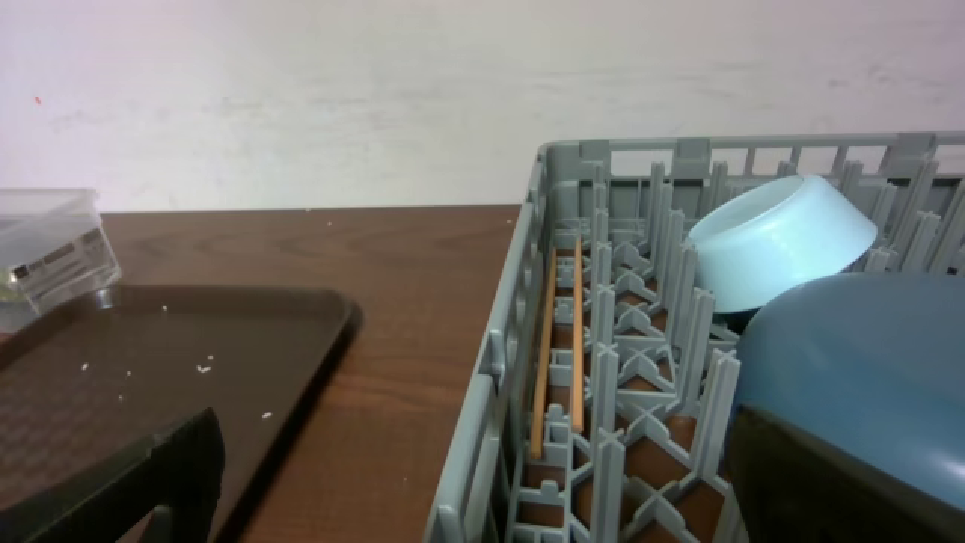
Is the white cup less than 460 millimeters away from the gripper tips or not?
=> Yep.
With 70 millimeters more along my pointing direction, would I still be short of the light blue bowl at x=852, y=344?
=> Yep.
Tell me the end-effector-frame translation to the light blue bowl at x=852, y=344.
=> 157 millimeters to the right, then 42 millimeters down, then 101 millimeters forward.
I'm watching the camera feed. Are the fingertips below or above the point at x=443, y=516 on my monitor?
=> Above.
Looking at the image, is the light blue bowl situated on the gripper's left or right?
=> Right.
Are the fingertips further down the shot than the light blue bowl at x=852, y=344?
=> Yep.
